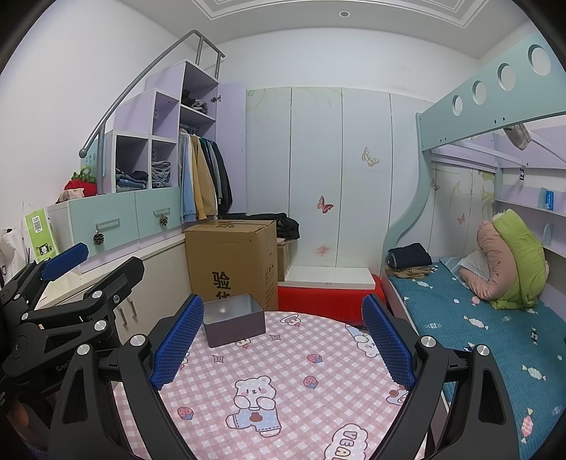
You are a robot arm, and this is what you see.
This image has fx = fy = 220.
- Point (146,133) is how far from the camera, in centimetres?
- It's roughly 90.1 cm from the lens.
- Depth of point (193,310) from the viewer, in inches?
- Roughly 4.0 in from the viewpoint.
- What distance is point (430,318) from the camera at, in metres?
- Around 0.877 m.
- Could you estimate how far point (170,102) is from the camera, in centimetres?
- Somewhere near 107.4 cm.
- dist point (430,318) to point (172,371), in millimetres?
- About 1185 mm.
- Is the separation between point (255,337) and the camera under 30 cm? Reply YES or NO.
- NO
